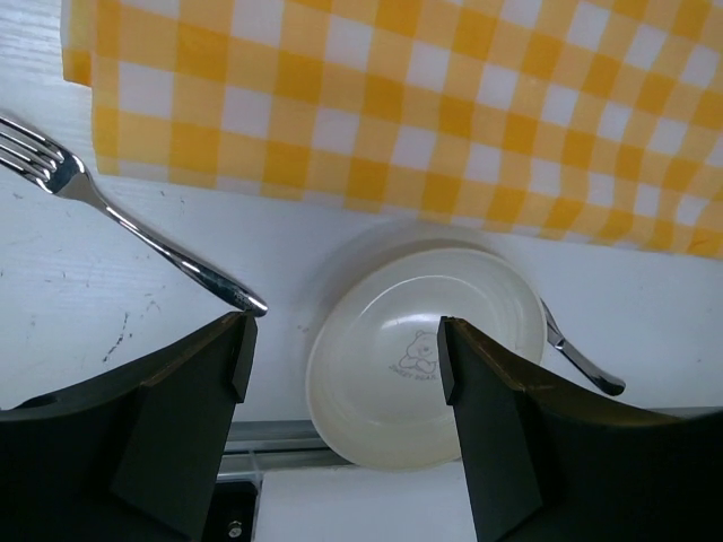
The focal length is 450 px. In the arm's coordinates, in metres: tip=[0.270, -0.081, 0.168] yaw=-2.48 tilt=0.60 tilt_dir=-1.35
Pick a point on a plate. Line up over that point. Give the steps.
Plate: at (380, 411)
Spot straight below the gripper: (286, 220)
Gap right in the image ≈ 0.070 m
Gap up in the image ≈ -0.169 m
Image right, in the arm's axes = (cos(yaw), sin(yaw)) = (cos(-2.48), sin(-2.48)) = (-0.789, -0.614)
Image up, in the arm's axes = (-sin(yaw), cos(yaw)) = (0.614, -0.789)
Move = gap right × image right + gap up × image up = 0.070 × (-0.789, -0.614) + (-0.169) × (0.614, -0.789) = (-0.159, 0.090) m
New position = tip + move = (0.270, -0.081) + (-0.159, 0.090) = (0.111, 0.009) m
Length of the move = √((-0.159)² + 0.090²) = 0.183 m
Lined up before moving (within 0.02 m)? 0.183 ≥ 0.02, so no
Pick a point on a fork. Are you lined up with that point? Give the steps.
Fork: at (38, 158)
Spot straight below the gripper: (286, 220)
Gap right in the image ≈ -0.134 m
Gap up in the image ≈ 0.043 m
Image right, in the arm's axes = (cos(yaw), sin(yaw)) = (cos(-2.48), sin(-2.48)) = (-0.789, -0.614)
Image up, in the arm's axes = (-sin(yaw), cos(yaw)) = (0.614, -0.789)
Move = gap right × image right + gap up × image up = -0.134 × (-0.789, -0.614) + 0.043 × (0.614, -0.789) = (0.132, 0.048) m
New position = tip + move = (0.270, -0.081) + (0.132, 0.048) = (0.402, -0.033) m
Length of the move = √(0.132² + 0.048²) = 0.140 m
Lined up (within 0.02 m)? 0.140 ≥ 0.02, so no
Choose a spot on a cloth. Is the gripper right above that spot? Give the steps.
Cloth: at (554, 119)
Spot straight below the gripper: (286, 220)
Gap right in the image ≈ 0.189 m
Gap up in the image ≈ 0.065 m
Image right, in the arm's axes = (cos(yaw), sin(yaw)) = (cos(-2.48), sin(-2.48)) = (-0.789, -0.614)
Image up, in the arm's axes = (-sin(yaw), cos(yaw)) = (0.614, -0.789)
Move = gap right × image right + gap up × image up = 0.189 × (-0.789, -0.614) + 0.065 × (0.614, -0.789) = (-0.109, -0.167) m
New position = tip + move = (0.270, -0.081) + (-0.109, -0.167) = (0.161, -0.248) m
Length of the move = √((-0.109)² + (-0.167)²) = 0.199 m
Lined up (within 0.02 m)? 0.199 ≥ 0.02, so no
